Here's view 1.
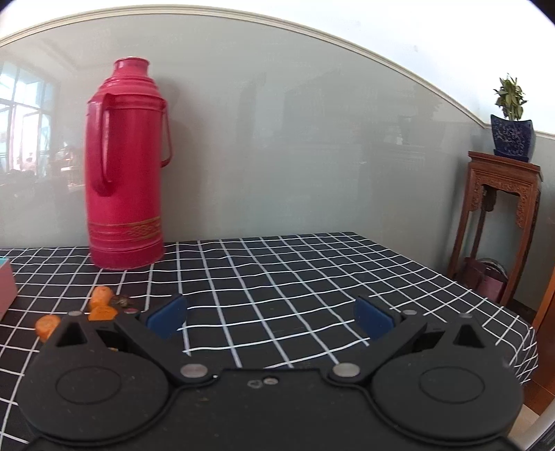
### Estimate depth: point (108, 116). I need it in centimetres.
28.9

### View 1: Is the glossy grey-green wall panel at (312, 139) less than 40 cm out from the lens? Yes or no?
no

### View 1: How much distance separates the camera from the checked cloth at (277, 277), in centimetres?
40.3

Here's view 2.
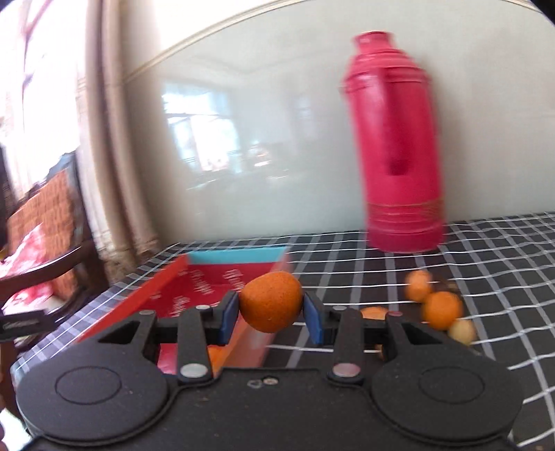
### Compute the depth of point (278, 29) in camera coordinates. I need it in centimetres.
43.1

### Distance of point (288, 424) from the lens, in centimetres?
4.0

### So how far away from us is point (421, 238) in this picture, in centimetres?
34.6

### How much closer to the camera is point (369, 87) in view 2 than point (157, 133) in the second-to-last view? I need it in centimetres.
8.0

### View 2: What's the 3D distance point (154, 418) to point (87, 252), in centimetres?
79.6

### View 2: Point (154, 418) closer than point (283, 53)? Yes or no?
yes

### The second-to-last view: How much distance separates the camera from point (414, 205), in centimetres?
79.5

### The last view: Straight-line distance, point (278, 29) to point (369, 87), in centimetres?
31.1

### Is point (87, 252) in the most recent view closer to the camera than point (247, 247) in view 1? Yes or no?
no

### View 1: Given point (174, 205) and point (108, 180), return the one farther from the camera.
point (174, 205)

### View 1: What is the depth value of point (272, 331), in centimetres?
27.2

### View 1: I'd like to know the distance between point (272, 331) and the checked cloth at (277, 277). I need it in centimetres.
13.7

